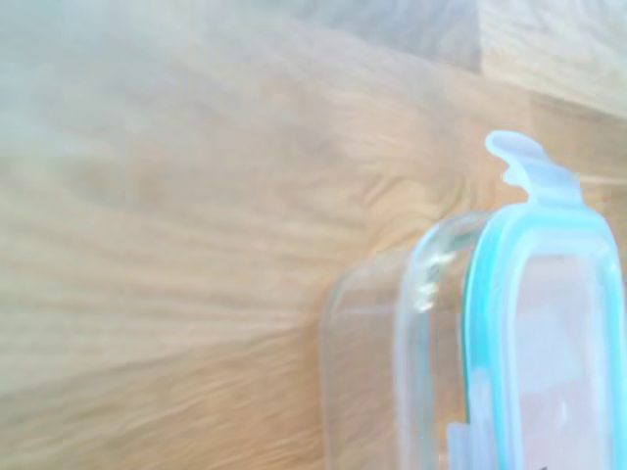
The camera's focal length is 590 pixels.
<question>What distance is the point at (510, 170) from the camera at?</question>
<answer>0.316 meters</answer>
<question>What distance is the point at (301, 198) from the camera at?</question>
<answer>0.200 meters</answer>
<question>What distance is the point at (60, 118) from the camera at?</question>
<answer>0.142 meters</answer>
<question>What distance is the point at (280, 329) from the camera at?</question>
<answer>0.190 meters</answer>
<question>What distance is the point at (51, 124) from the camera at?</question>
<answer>0.140 meters</answer>
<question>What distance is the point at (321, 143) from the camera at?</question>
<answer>0.210 meters</answer>
